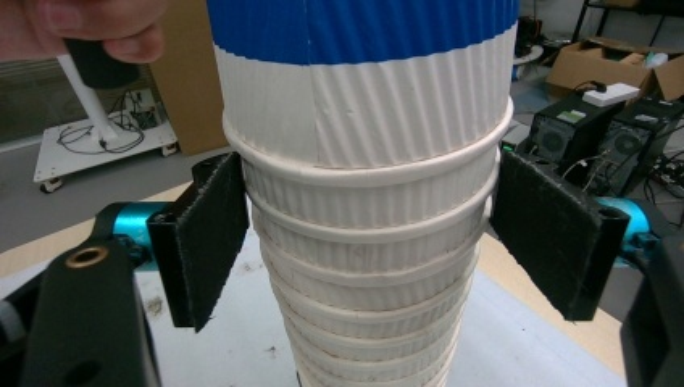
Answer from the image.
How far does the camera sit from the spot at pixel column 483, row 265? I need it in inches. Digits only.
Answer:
16.7
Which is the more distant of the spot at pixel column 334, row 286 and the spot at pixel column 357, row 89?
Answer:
spot at pixel column 334, row 286
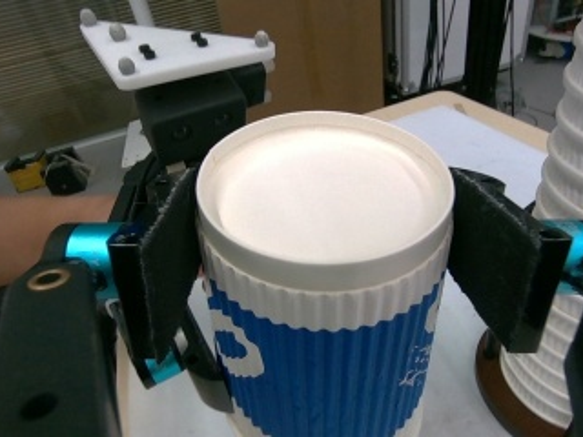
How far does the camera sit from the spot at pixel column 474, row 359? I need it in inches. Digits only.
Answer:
11.2
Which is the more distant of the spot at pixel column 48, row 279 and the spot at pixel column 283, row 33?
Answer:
spot at pixel column 283, row 33
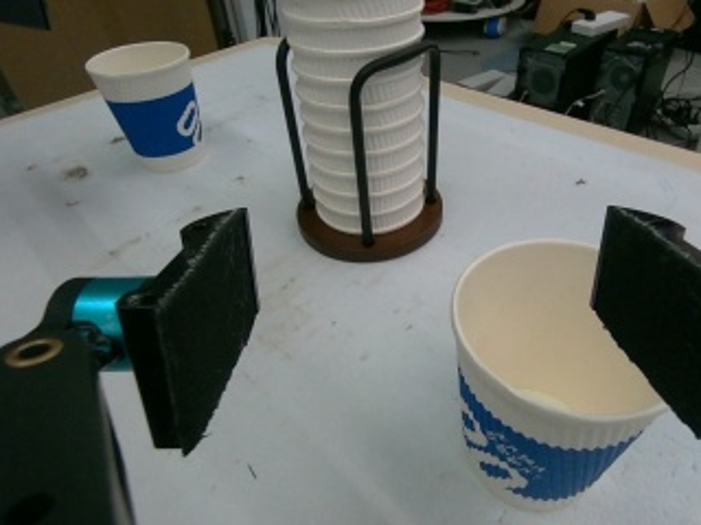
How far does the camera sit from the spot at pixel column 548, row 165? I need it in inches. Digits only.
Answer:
15.4
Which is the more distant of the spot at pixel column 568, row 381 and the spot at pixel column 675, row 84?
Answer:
spot at pixel column 675, row 84
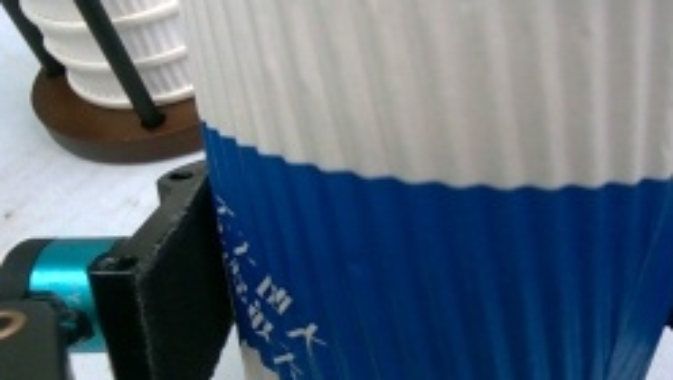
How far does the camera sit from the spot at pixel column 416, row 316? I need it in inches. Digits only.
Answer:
2.4
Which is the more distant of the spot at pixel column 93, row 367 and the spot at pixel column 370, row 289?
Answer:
spot at pixel column 93, row 367
